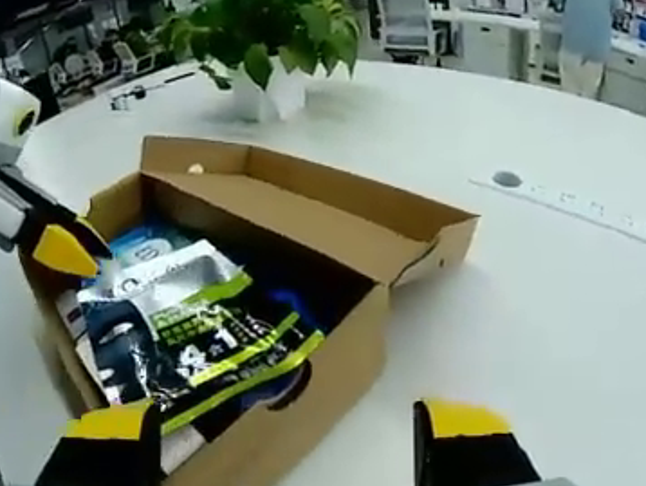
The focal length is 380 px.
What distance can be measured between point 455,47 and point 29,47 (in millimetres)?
6322

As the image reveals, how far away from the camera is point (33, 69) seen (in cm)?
446.2

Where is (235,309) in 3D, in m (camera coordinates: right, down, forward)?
(-0.055, 0.042, 0.232)

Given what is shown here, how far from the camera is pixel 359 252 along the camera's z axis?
0.842 ft

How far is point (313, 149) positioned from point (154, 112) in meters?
0.581

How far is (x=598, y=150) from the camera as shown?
0.506 meters

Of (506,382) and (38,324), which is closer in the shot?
(506,382)

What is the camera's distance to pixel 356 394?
0.229 meters

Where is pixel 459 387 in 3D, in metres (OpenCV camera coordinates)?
(0.096, 0.099, 0.238)

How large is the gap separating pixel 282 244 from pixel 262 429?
124mm

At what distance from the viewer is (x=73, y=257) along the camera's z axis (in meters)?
0.236

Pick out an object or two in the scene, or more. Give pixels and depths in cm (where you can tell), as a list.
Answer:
- box (284, 391): 17.1 cm
- socket strip (572, 201): 40.0 cm
- pouch (193, 327): 22.0 cm
- wipes pack (148, 255)

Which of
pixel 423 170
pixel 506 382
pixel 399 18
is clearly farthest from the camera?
pixel 399 18

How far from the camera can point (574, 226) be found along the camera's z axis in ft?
1.185

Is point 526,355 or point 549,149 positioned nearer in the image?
point 526,355

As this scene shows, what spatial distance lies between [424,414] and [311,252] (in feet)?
0.484

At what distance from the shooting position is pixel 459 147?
0.537 meters

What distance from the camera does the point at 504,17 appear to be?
261.9 cm
